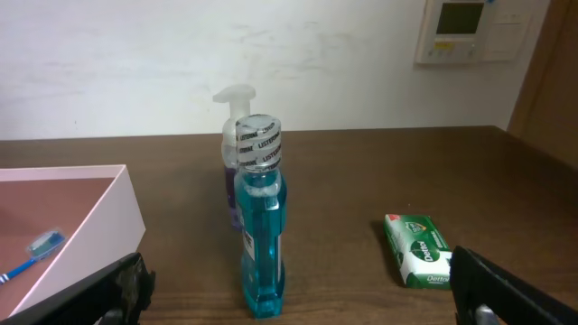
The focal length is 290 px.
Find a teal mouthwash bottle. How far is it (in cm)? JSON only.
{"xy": [259, 181], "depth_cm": 20.4}
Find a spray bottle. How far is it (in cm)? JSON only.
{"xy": [237, 94], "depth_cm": 58.5}
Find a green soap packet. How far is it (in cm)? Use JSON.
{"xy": [422, 252], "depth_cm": 28.9}
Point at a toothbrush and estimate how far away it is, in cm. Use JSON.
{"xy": [49, 242], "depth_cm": 31.8}
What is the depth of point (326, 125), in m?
0.651
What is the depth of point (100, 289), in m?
0.071
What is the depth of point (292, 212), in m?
0.393
